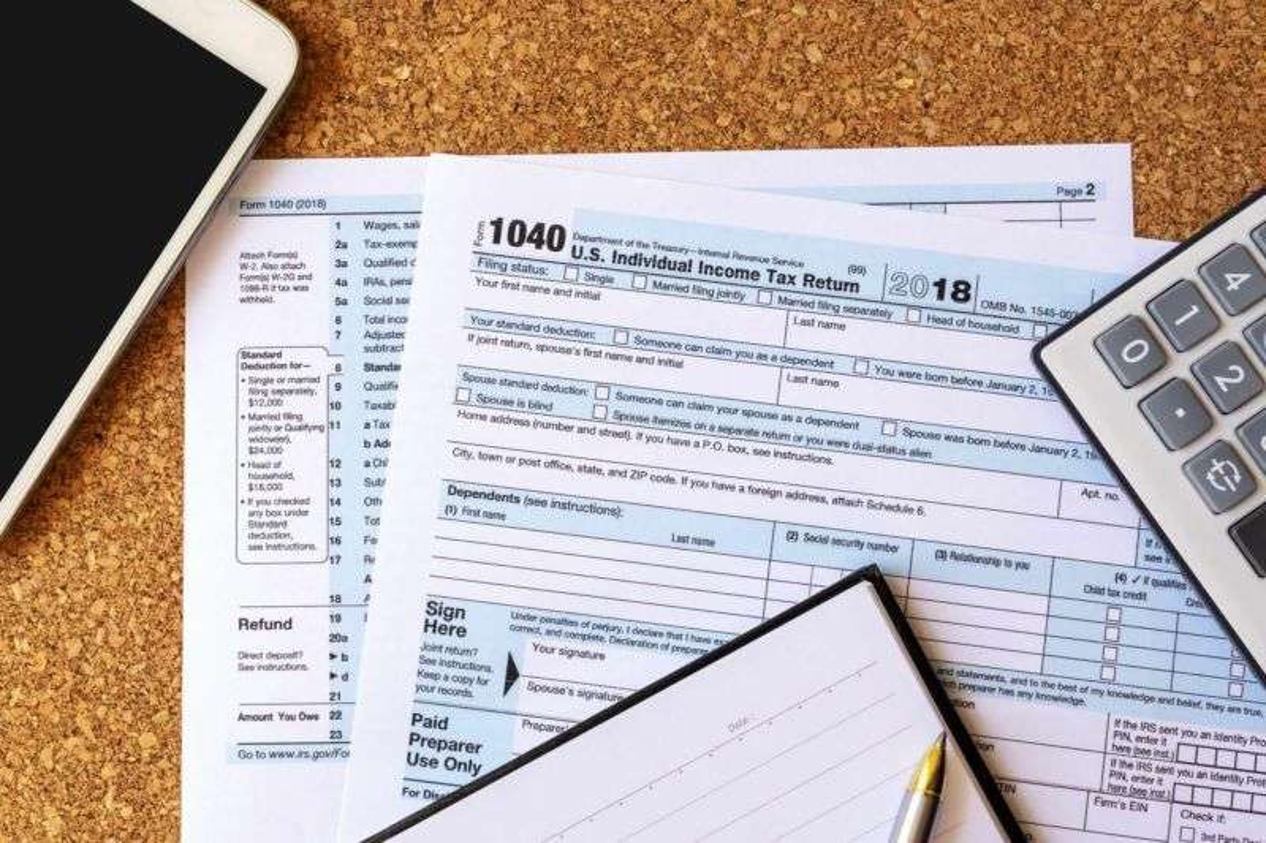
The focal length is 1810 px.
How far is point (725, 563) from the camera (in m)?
0.409
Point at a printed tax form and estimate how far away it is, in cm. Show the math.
Location: (341, 399)
Opposite edges: (190, 573), (1124, 146)
Size in the image = sqrt((1124 - 190)^2 + (573 - 146)^2) = 1027 px
Real size ≈ 23.6 cm
Depth = focal length * real size / size in the image = 1810 * 23.6 / 1027 = 41.6 cm
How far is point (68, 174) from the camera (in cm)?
41.3
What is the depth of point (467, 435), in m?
0.413
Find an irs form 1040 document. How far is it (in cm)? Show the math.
Location: (766, 481)
Opposite edges: (405, 393), (1260, 684)
Size in the image = sqrt((1260 - 405)^2 + (684 - 393)^2) = 903 px
Real size ≈ 20.4 cm
Depth = focal length * real size / size in the image = 1810 * 20.4 / 903 = 40.9 cm
